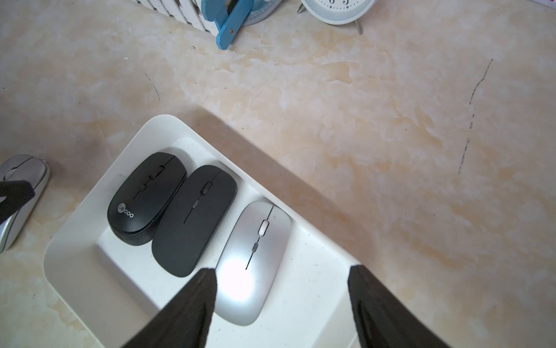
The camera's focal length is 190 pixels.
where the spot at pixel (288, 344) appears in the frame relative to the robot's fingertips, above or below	below
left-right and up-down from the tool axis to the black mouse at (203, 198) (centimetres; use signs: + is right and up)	-7.9, -2.5
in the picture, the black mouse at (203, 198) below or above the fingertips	above
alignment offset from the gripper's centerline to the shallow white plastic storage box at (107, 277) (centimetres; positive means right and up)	-19.3, -10.7
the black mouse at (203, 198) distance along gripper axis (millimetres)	105
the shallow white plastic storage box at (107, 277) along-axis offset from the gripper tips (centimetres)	8.1
